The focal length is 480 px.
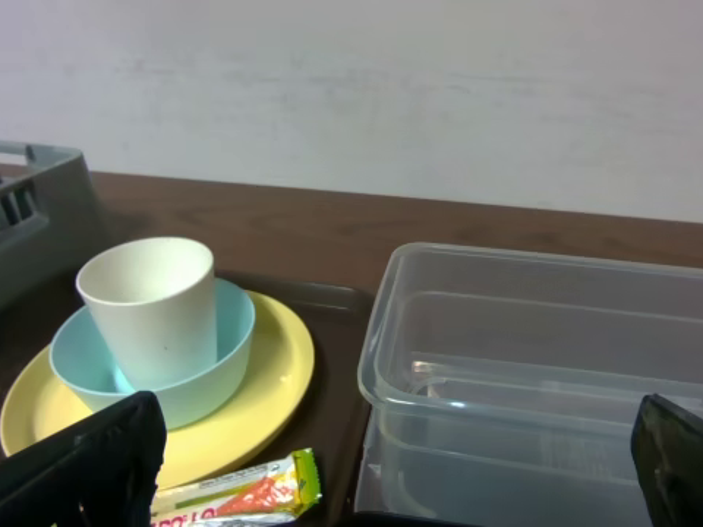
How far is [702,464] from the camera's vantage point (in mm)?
69

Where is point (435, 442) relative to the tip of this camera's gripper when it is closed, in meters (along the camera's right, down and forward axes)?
(0.027, 0.041, 0.103)

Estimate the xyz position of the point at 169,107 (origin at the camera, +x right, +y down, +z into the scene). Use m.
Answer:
(-0.232, -0.200, 0.627)

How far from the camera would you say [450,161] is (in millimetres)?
574

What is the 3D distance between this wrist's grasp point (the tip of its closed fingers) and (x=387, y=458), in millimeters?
135

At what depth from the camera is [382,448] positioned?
0.703ft

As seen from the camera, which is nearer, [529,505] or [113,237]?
[529,505]

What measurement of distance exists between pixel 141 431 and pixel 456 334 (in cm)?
25.8

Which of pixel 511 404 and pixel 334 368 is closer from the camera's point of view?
pixel 511 404

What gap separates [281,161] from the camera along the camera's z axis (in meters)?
0.627

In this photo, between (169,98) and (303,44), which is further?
(169,98)

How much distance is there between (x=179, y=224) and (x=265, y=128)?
163 millimetres

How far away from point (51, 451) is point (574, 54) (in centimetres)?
55.8

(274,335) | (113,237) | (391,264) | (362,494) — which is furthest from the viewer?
(113,237)

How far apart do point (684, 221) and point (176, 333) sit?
0.574m

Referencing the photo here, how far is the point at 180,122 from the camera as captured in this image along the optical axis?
24.94 inches

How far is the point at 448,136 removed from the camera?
559 millimetres

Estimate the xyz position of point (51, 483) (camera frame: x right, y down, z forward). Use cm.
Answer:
(-4.1, 3.1, 6.9)

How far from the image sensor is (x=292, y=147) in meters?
0.614

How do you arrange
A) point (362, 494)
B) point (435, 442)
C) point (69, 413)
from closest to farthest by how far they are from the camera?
point (435, 442), point (362, 494), point (69, 413)

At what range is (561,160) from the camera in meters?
0.541

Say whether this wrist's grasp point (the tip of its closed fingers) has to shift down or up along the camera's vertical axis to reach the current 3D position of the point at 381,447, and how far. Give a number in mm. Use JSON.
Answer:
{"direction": "down", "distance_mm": 49}

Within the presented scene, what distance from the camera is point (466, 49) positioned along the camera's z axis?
50.9 cm

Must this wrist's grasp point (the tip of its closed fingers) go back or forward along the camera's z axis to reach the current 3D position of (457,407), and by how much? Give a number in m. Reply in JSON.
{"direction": "forward", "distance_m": 0.089}

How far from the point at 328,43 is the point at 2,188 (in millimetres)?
347

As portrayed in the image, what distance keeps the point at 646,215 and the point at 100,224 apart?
2.005 ft

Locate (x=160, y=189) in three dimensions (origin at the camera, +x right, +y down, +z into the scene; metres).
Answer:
(-0.248, -0.097, 0.643)
